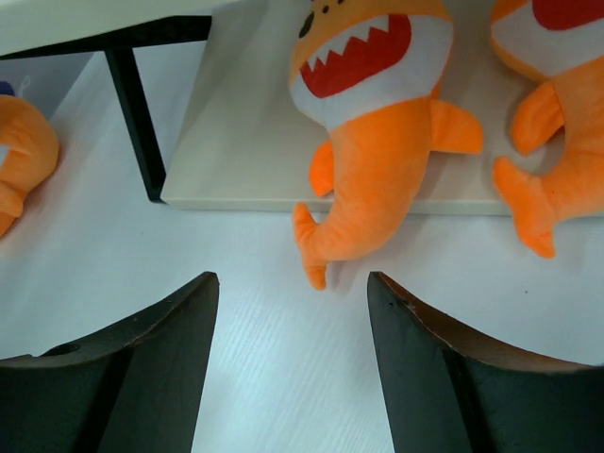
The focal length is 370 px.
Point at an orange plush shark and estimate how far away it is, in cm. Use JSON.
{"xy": [370, 58], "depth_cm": 22.8}
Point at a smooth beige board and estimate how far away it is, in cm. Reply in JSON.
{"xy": [246, 145], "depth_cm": 35.3}
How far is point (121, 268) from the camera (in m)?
0.388
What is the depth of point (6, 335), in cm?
41.4
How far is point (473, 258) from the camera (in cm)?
27.5
